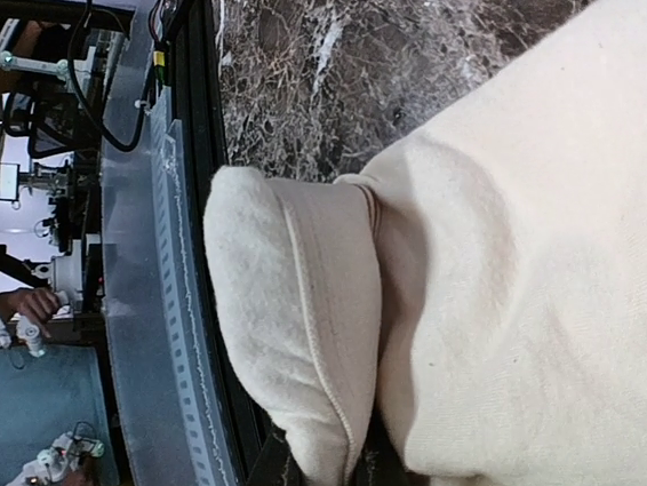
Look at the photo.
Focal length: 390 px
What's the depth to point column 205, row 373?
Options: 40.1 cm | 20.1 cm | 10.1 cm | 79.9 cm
20.1 cm
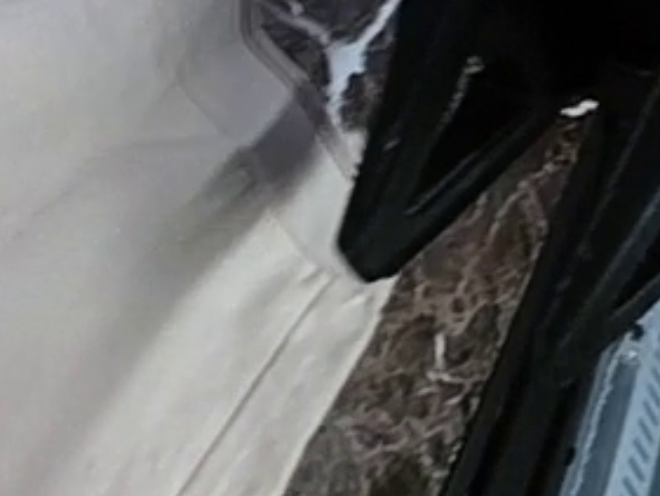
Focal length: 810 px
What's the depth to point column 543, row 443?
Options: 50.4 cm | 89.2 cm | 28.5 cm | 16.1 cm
28.5 cm
